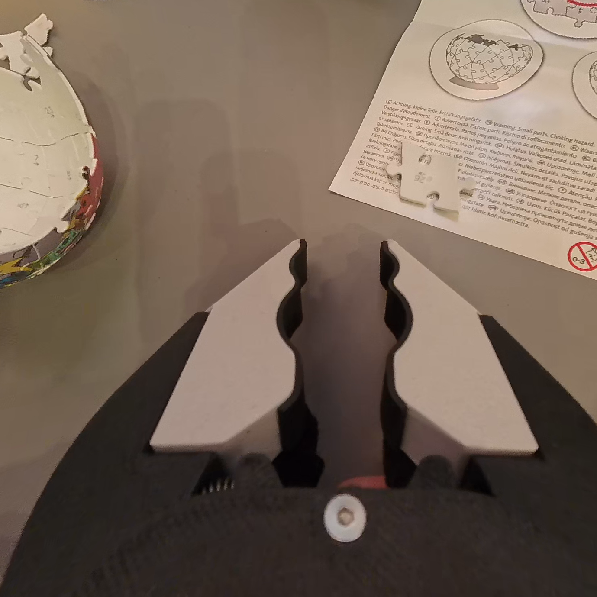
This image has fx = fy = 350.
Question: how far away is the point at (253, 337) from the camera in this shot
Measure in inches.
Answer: Approx. 3.5 in.

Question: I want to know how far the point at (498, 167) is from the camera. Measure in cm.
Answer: Approx. 14.0 cm.

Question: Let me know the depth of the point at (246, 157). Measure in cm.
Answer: Approx. 18.4 cm.

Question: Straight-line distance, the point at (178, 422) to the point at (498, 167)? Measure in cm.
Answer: Approx. 15.3 cm.

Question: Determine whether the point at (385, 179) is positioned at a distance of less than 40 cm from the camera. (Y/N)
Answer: Y.

